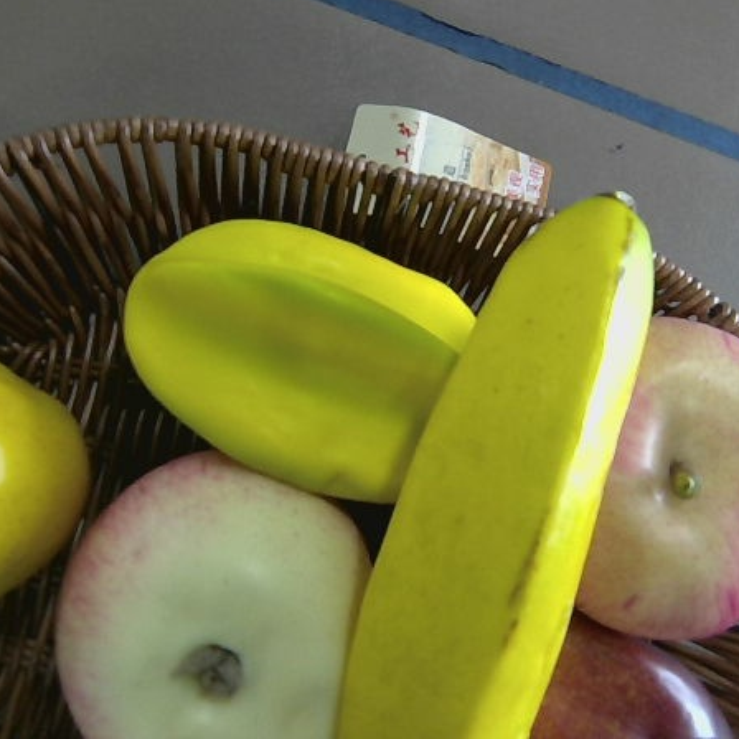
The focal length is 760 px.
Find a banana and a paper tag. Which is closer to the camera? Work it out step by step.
Banana: pixel (474, 581), depth ≈ 14.8 cm
Paper tag: pixel (419, 141), depth ≈ 25.6 cm
Comparison: 14.8 < 25.6
Closer: banana
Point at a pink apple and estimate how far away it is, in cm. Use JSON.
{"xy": [716, 492], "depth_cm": 18.0}
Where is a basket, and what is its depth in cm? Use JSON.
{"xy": [9, 256], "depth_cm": 21.4}
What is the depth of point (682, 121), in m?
0.282
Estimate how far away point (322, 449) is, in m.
0.180
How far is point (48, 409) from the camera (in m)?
0.184
